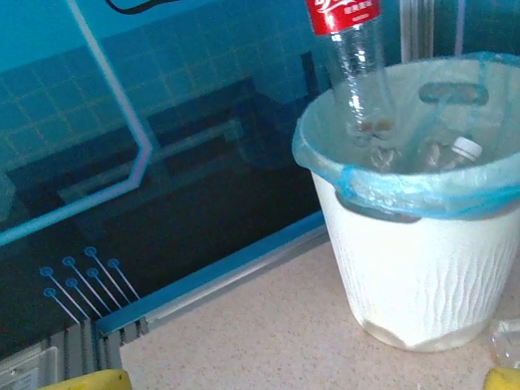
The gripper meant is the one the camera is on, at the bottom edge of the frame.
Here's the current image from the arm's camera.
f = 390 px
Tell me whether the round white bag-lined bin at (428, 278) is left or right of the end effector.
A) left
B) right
B
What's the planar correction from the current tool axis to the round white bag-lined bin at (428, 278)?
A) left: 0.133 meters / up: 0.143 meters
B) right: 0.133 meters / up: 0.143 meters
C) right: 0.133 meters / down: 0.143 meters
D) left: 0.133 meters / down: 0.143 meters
C
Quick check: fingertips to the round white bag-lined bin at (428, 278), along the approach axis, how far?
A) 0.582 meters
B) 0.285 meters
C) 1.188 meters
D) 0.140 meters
B
